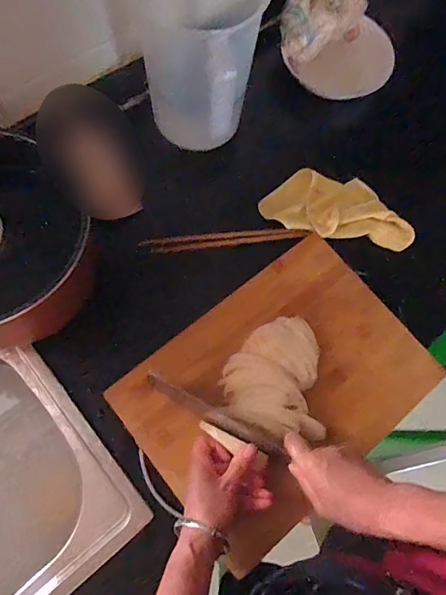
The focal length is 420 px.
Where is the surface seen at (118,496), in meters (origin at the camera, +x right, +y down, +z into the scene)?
(-0.123, 0.234, 0.490)

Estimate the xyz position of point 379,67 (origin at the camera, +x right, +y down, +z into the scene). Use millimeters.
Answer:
(257, -378, 687)

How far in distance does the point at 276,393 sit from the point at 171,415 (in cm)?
12.8

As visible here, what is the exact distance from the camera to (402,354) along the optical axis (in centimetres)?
55.1

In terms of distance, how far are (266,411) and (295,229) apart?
0.256m

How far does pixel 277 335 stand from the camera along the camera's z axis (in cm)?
50.9

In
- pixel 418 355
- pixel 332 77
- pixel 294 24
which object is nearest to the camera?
pixel 418 355

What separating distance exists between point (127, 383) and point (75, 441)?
0.323ft

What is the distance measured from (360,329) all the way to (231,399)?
0.643 feet

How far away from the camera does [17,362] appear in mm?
535

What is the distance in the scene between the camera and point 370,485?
1.252ft

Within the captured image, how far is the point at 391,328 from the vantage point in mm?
559

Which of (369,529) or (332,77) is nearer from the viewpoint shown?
(369,529)

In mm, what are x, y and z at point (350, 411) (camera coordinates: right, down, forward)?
(159, 142, 518)

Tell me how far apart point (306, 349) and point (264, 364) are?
0.056m

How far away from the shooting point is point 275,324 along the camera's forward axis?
1.689ft

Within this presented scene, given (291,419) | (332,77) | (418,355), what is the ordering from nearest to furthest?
(291,419)
(418,355)
(332,77)

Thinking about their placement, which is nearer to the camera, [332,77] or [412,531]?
[412,531]

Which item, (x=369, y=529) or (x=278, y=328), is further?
(x=278, y=328)

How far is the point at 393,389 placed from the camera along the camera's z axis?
0.536m

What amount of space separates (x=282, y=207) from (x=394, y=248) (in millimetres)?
171

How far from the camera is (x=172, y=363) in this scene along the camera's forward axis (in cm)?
51.5

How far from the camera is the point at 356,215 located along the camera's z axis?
1.963 ft
